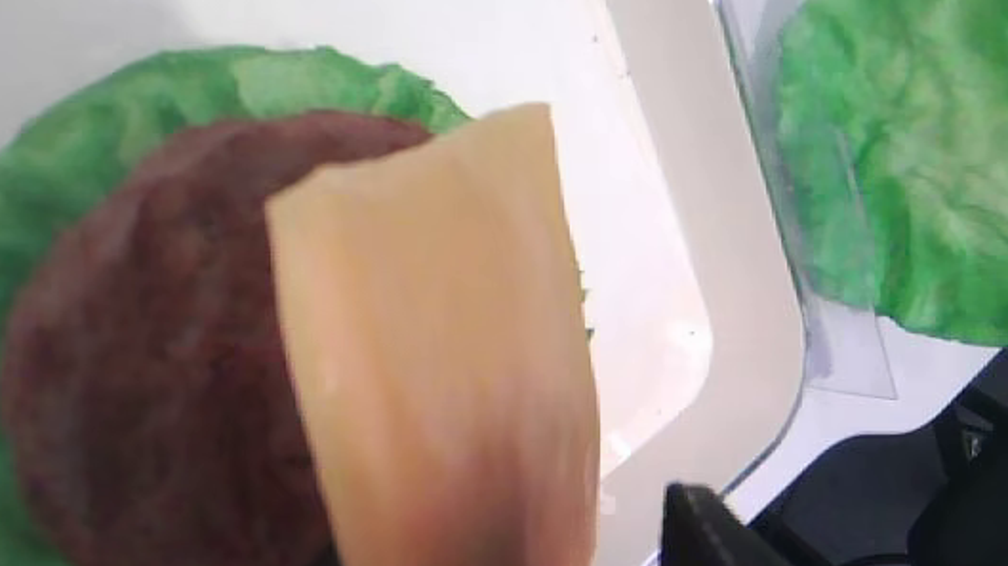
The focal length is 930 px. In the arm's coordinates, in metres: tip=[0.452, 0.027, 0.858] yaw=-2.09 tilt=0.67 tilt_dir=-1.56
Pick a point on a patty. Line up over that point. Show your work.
Patty: at (151, 422)
Going straight down, the gripper lands at: (317, 427)
Error right in the image ≈ -0.041 m
Error up in the image ≈ 0.012 m
Image right, in the arm's axes = (cos(yaw), sin(yaw)) = (cos(-2.09), sin(-2.09)) = (-0.496, -0.868)
Image up, in the arm's axes = (-sin(yaw), cos(yaw)) = (0.868, -0.496)
Move = error right × image right + error up × image up = -0.041 × (-0.496, -0.868) + 0.012 × (0.868, -0.496) = (0.031, 0.030) m
Target = tip + move = (0.452, 0.027) + (0.031, 0.030) = (0.483, 0.057) m
Distance to move = √(0.031² + 0.030²) = 0.043 m
Lined up already (within 0.02 m)? 0.043 ≥ 0.02, so no
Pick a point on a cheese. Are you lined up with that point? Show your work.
Cheese: at (427, 519)
Going straight down, the gripper lands at: (317, 427)
Error right in the image ≈ -0.028 m (measured parallel to the ground, though from here the point appears right of the landing spot)
Error up in the image ≈ 0.009 m (measured parallel to the ground, though from here the point appears below the landing spot)
Image right, in the arm's axes = (cos(yaw), sin(yaw)) = (cos(-2.09), sin(-2.09)) = (-0.496, -0.868)
Image up, in the arm's axes = (-sin(yaw), cos(yaw)) = (0.868, -0.496)
Move = error right × image right + error up × image up = -0.028 × (-0.496, -0.868) + 0.009 × (0.868, -0.496) = (0.022, 0.020) m
Target = tip + move = (0.452, 0.027) + (0.022, 0.020) = (0.474, 0.047) m
Distance to move = √(0.022² + 0.020²) = 0.030 m
Lined up (within 0.02 m)? 0.030 ≥ 0.02, so no
